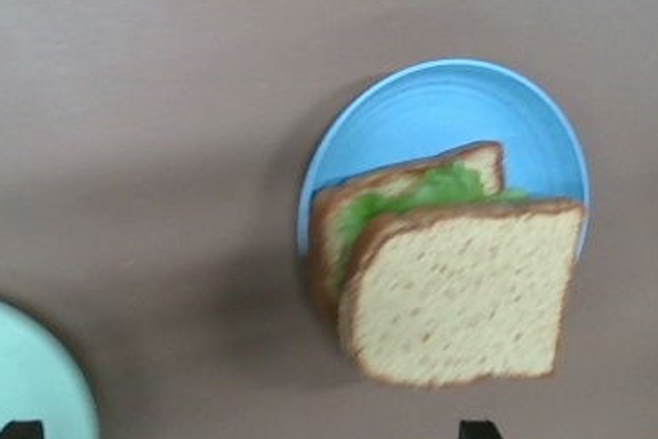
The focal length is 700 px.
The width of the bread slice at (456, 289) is 0.133 m.
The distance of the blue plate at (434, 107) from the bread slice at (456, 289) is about 0.122 m.
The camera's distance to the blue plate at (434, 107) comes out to 0.452 m.
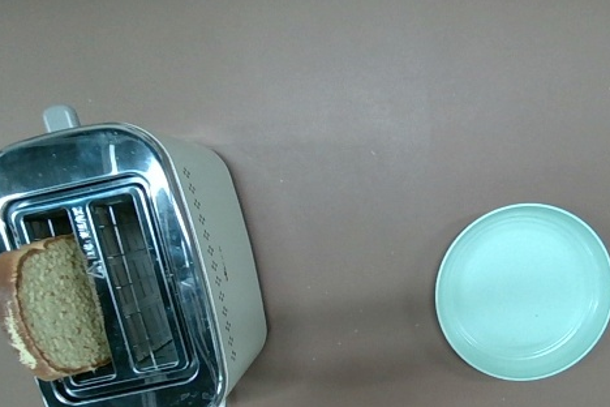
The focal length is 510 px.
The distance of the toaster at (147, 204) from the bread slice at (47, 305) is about 0.104 m.
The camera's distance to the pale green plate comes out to 0.569 m.
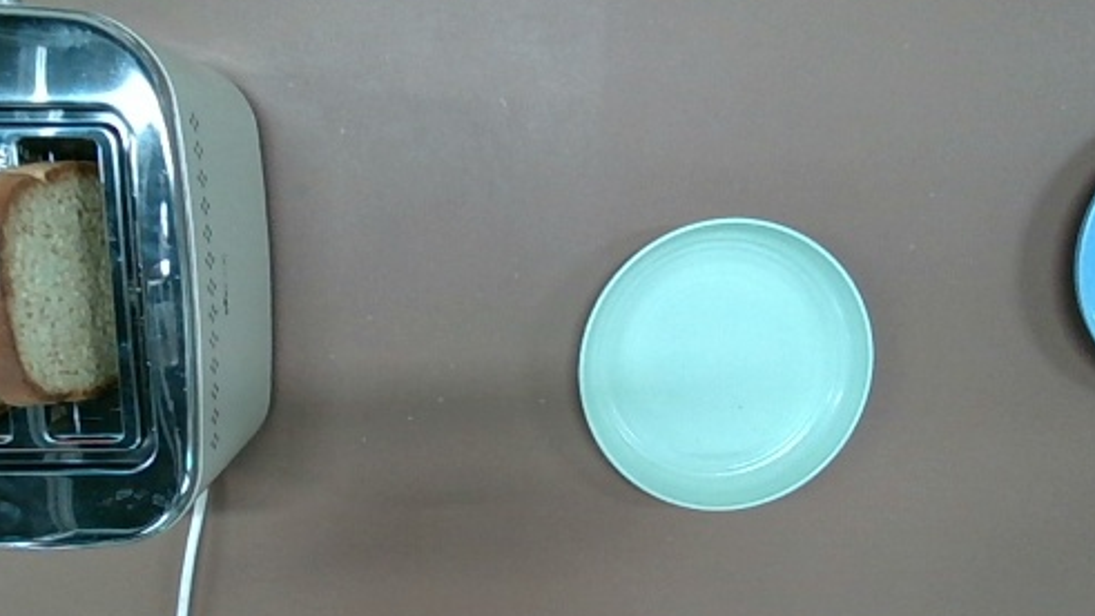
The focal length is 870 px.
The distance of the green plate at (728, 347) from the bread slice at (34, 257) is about 0.418 m.
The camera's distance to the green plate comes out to 0.587 m.
